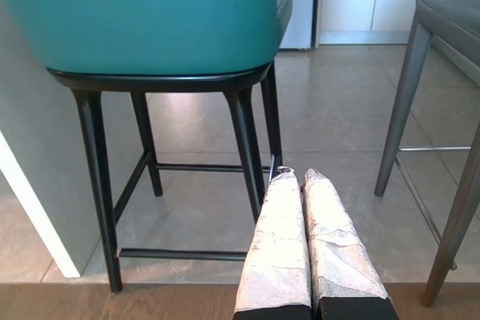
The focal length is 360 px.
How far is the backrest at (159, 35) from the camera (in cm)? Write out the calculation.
Actual size ≈ 36.6 cm
Edges: (24, 35), (279, 35)
Apparent size = 279 - 24 = 255 px
Depth = focal length · actual size / apparent size = 360 · 36.6 / 255 = 51.7 cm
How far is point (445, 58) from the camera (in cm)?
211.7
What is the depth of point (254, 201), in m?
0.733
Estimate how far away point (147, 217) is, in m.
1.122
